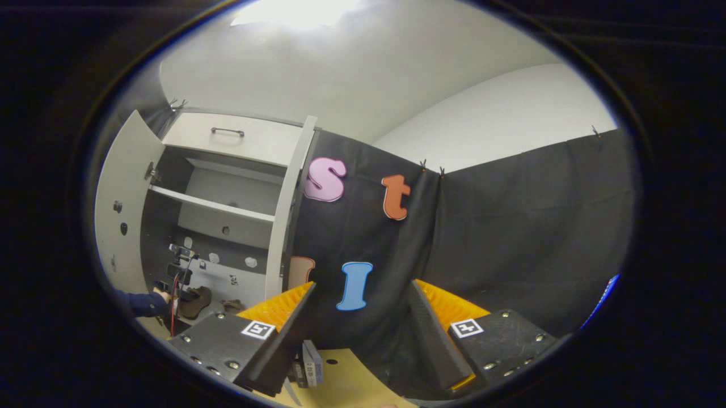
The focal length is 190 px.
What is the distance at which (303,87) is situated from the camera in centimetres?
147.0

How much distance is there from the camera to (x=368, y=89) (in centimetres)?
152.9

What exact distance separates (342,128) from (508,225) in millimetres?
2275

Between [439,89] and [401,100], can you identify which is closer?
[439,89]

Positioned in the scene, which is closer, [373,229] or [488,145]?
[373,229]

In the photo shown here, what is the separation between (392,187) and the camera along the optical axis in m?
0.874

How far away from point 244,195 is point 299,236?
294mm

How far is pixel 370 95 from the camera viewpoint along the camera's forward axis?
5.286 ft

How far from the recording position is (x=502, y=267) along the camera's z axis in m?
0.532

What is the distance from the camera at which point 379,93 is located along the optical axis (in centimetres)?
157.6

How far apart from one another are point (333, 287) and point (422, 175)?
2.594ft

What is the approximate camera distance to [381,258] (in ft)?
2.624

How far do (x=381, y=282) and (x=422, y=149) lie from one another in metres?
1.323

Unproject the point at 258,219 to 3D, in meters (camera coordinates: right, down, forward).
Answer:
(-0.251, 0.031, 0.381)

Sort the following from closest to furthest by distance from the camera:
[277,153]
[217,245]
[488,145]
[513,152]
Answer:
[277,153] → [217,245] → [513,152] → [488,145]

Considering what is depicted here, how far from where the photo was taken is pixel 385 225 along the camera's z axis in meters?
0.828

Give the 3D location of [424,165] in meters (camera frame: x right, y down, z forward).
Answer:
(0.373, -0.290, 1.041)

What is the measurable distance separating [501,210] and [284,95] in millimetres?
2302

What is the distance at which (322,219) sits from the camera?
0.740 meters

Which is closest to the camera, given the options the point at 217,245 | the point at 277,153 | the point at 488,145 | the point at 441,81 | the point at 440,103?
the point at 277,153

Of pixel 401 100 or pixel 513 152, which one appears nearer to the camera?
pixel 513 152

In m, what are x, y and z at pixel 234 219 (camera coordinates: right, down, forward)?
(-0.501, 0.050, 0.577)

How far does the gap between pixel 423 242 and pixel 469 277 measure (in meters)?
0.304
